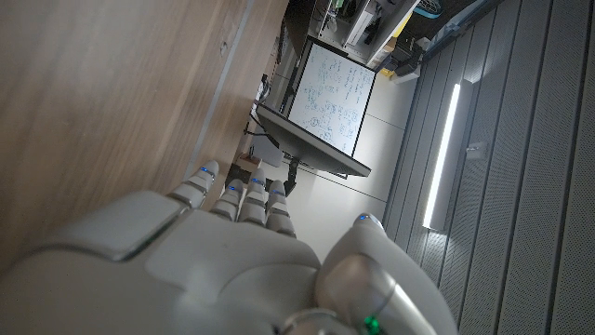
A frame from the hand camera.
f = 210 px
What's the range from the camera to the spot at (432, 12) (metres)? Number only.

2.02

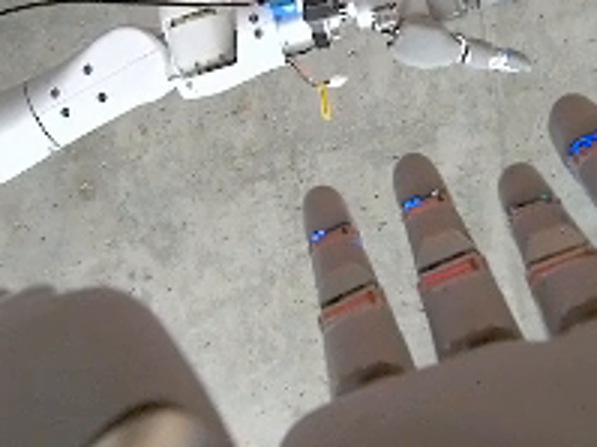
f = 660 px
What's the range from the camera to the spot at (220, 46) (metres)? Number only.

0.58

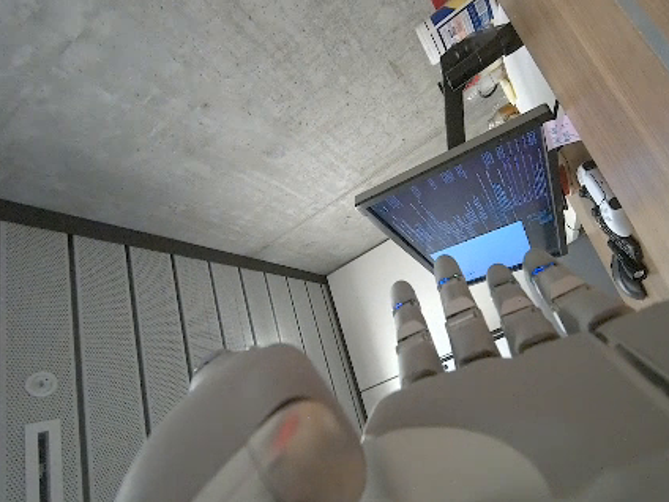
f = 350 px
What's the range from the camera to the spot at (508, 123) (metres)? Number only.

0.55

